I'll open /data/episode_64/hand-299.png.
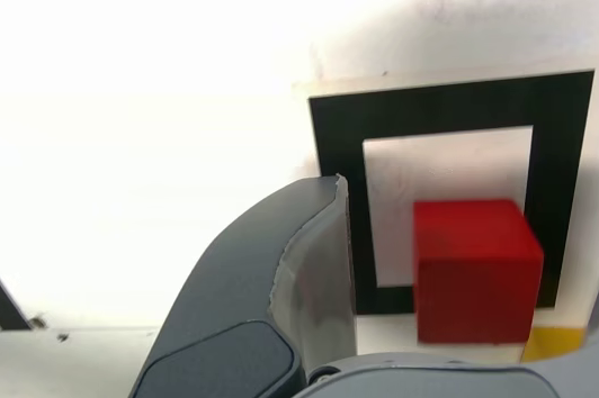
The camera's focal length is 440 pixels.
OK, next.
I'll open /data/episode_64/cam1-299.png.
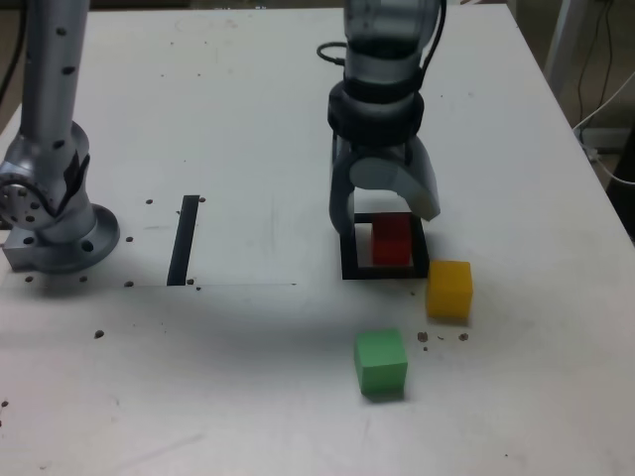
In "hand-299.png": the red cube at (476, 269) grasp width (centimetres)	4
